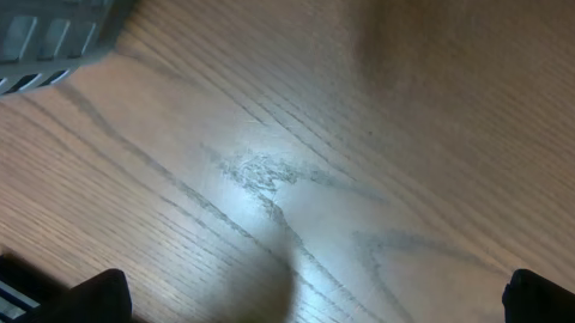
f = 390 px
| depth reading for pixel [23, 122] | 28.8 cm |
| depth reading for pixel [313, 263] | 27.8 cm |
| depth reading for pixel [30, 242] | 31.1 cm |
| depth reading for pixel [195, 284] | 29.7 cm |
